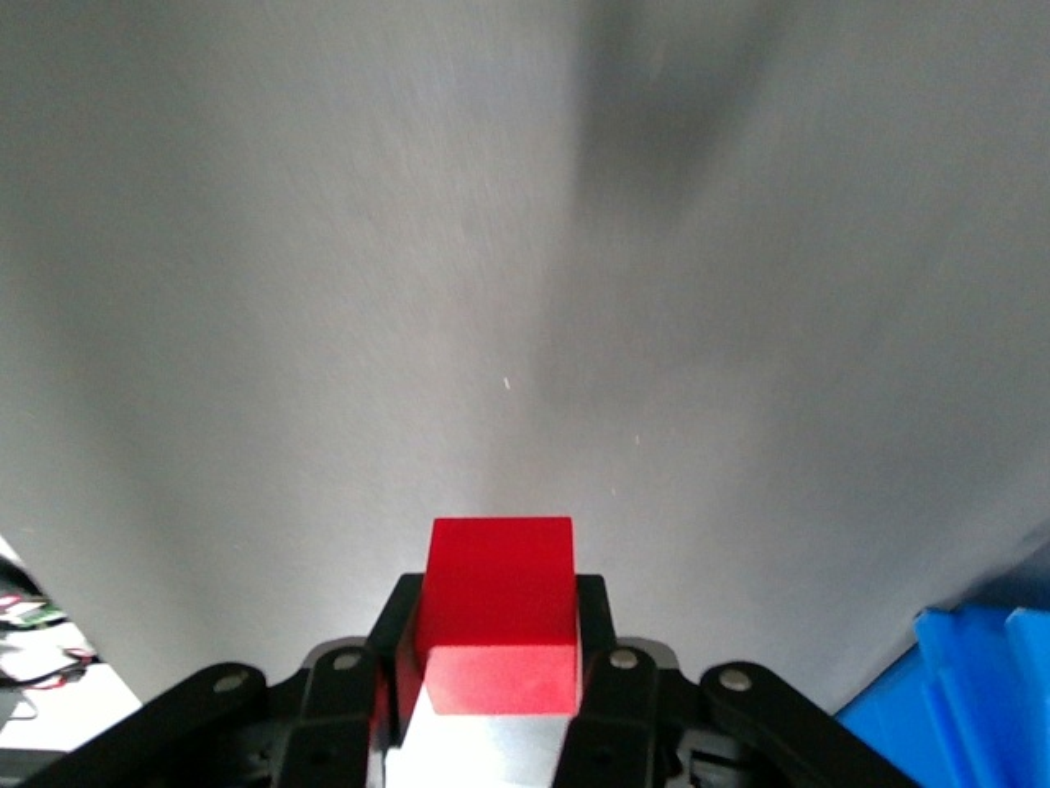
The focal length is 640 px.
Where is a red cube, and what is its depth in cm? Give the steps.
Pixel: (497, 616)
Endpoints: (498, 517), (498, 714)
Span in pixels = 714 − 517 = 197 px
True span ≈ 4.5 cm
Depth = focal length × true span ÷ span in pixels = 640 × 4.5 ÷ 197 = 14.6 cm
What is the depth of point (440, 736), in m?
0.61
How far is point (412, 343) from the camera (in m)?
0.28
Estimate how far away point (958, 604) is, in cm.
39.7
